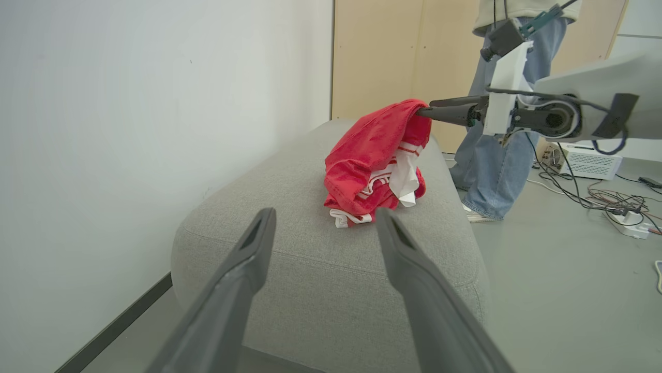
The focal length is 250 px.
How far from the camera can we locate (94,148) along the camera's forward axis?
1.762 feet

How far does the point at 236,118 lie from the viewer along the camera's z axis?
95.3cm

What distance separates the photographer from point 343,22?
183.6cm

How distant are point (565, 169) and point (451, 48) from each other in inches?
47.45

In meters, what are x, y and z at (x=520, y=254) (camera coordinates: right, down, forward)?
(0.750, 0.223, 0.973)

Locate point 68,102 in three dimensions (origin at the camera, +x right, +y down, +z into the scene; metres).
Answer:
(-0.529, -0.193, 0.475)

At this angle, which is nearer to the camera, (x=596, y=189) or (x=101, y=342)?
(x=101, y=342)

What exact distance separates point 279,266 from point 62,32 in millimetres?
608

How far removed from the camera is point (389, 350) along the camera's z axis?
391 mm

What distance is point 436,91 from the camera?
194.3 centimetres

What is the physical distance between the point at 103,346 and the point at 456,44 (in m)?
2.44

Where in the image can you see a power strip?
[632,226]

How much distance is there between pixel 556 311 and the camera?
73.2cm

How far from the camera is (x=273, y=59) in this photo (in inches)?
43.46

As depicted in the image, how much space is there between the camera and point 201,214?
1.637ft

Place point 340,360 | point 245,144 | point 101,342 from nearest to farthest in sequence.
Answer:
point 340,360
point 101,342
point 245,144

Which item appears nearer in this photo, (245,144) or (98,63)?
(98,63)

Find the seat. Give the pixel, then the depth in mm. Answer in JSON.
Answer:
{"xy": [331, 269], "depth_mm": 395}

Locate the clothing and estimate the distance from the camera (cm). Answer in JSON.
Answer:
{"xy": [372, 155], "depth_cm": 41.4}

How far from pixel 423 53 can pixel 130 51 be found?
1.89m
